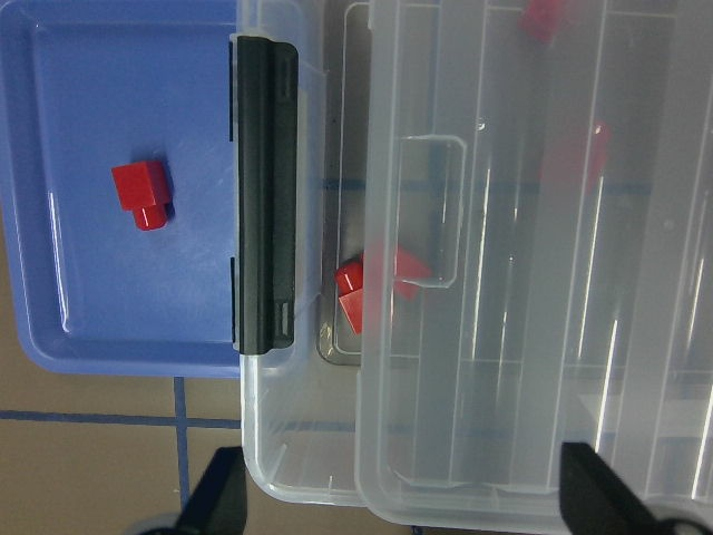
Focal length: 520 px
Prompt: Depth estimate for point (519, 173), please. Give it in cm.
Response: 44.0 cm

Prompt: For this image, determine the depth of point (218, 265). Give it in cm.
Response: 46.8 cm

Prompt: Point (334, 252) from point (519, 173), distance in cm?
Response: 17.3 cm

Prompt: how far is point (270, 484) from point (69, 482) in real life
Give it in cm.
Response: 32.2 cm

